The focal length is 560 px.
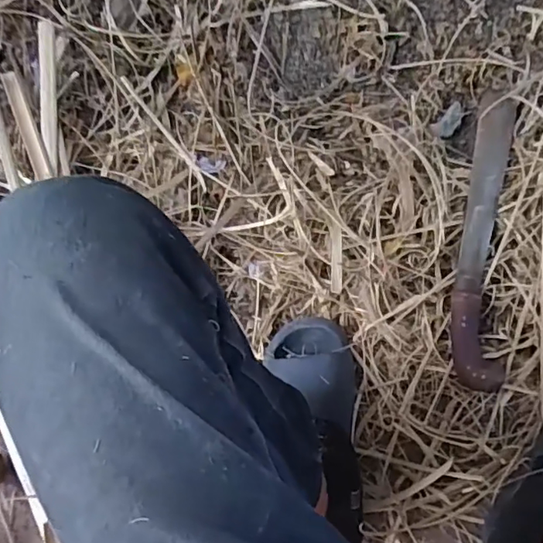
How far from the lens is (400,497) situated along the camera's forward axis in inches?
26.12

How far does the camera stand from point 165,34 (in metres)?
0.882

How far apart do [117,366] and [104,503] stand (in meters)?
0.072

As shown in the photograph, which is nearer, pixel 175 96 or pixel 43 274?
pixel 43 274

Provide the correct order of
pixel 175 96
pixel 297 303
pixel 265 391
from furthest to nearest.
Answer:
1. pixel 175 96
2. pixel 297 303
3. pixel 265 391

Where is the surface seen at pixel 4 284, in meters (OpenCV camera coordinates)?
(-0.128, 0.008, 0.275)

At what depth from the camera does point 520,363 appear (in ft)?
2.311

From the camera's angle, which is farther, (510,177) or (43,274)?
(510,177)

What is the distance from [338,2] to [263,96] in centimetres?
16.3

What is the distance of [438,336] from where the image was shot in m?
0.734

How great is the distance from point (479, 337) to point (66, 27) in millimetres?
721

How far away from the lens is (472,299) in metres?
0.706

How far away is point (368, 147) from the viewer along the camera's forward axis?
810mm

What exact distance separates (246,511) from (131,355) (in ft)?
0.383

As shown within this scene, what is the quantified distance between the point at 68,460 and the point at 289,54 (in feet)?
2.300

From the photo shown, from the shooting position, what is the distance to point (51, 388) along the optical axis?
27.5 cm

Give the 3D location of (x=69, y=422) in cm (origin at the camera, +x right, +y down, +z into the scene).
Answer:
(-10.1, 7.7, 27.6)

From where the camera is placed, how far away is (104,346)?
0.904 feet

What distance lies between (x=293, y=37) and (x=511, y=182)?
36.5 cm

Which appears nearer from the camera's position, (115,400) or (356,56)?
(115,400)

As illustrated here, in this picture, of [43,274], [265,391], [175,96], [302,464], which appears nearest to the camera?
[43,274]

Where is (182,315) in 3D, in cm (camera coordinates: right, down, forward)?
(-4.9, 2.6, 31.0)

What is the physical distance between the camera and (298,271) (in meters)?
0.767
